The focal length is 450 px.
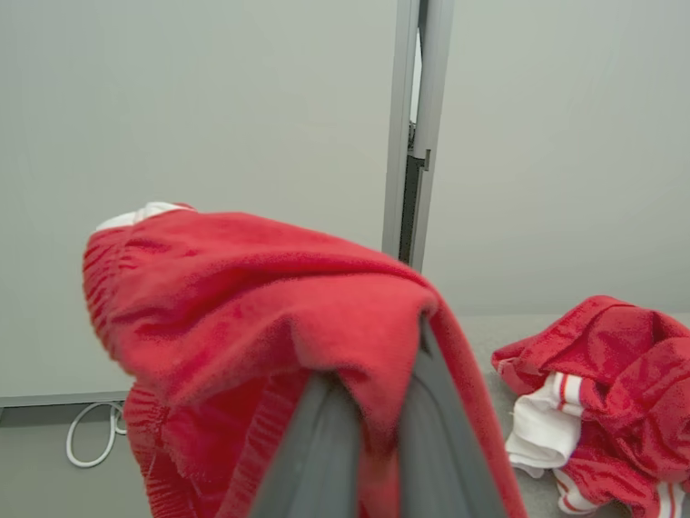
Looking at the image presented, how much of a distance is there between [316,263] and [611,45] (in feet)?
2.53

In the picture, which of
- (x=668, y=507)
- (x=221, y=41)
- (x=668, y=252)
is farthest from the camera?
(x=668, y=252)

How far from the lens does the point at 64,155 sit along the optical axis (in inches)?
25.30

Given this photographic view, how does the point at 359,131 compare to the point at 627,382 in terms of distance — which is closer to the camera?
the point at 627,382

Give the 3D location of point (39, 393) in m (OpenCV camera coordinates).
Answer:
(-0.519, 0.230, 0.783)

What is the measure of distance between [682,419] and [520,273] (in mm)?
601

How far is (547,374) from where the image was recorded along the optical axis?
30.2cm

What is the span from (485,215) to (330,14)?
1.278ft

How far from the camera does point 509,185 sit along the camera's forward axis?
2.387 ft

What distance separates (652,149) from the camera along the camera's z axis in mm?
725

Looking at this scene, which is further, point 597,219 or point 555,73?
point 597,219

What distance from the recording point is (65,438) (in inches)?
31.66

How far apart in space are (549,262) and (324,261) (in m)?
0.80

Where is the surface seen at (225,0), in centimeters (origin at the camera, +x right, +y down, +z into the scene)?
(-15.5, -33.5, 59.0)

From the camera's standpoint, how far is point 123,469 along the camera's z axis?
0.74m

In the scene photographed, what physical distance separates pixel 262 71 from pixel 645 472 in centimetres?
61.6

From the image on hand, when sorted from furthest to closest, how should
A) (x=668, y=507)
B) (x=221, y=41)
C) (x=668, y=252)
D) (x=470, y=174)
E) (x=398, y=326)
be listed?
(x=668, y=252)
(x=470, y=174)
(x=221, y=41)
(x=668, y=507)
(x=398, y=326)

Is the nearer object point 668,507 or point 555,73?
point 668,507

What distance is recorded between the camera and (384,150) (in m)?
0.69

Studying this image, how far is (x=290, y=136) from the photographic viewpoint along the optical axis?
2.181 ft

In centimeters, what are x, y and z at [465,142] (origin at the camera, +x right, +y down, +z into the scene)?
(18.9, -18.4, 69.2)

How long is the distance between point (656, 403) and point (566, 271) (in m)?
0.62

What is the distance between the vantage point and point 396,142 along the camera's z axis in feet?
2.25
